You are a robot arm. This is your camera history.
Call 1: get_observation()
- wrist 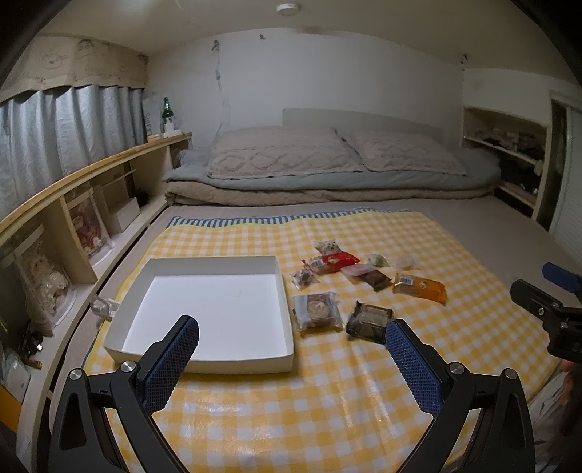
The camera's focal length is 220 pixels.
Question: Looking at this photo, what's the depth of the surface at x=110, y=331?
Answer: 30.2 cm

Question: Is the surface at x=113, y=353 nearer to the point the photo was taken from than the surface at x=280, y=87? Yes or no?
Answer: Yes

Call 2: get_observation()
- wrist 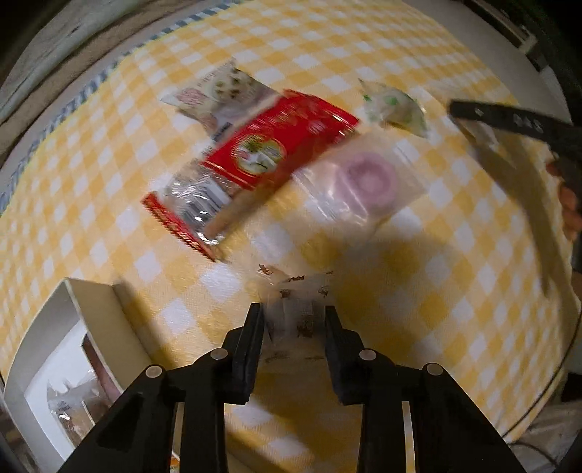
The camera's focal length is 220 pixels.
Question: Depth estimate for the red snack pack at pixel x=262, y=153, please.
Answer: 12.3 cm

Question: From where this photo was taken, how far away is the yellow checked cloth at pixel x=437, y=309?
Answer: 12.6 cm

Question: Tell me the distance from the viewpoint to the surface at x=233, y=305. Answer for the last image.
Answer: 12.9 cm

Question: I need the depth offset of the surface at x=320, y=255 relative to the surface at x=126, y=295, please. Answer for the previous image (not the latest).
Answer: 21.9 cm

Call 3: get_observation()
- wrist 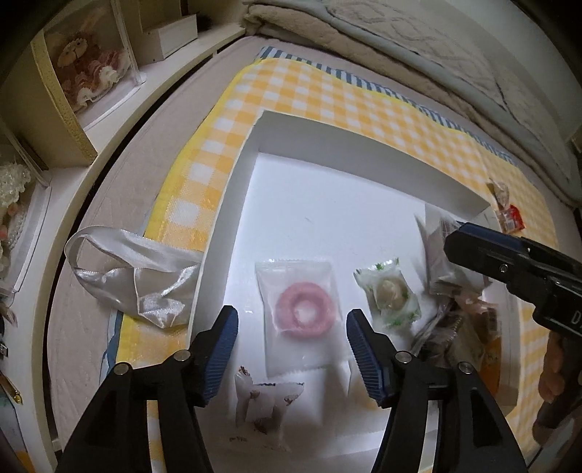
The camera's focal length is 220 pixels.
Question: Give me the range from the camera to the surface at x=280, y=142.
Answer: 19.4 cm

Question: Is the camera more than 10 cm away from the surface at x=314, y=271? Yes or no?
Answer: Yes

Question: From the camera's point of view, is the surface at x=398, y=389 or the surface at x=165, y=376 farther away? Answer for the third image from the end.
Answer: The surface at x=398, y=389

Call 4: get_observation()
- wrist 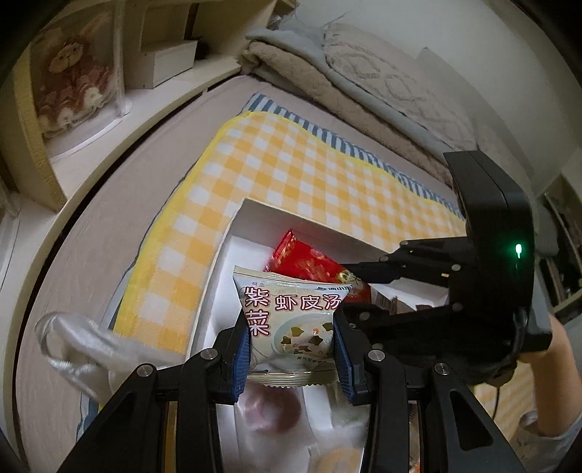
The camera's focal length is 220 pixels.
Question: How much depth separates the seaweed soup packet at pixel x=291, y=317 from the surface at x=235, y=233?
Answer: 10.2 cm

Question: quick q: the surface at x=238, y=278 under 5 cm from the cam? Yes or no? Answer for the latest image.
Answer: No

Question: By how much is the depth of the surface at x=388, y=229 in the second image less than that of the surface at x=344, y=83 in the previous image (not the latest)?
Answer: 17.5 cm

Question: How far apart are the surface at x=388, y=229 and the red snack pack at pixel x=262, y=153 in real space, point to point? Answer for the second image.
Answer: 8.8 cm

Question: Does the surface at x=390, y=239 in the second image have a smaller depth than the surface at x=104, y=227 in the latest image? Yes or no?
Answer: Yes

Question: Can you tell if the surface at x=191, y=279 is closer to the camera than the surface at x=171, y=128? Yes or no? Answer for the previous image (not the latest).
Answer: Yes

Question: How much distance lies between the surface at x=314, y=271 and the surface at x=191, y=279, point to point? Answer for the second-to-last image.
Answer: 8.7 cm

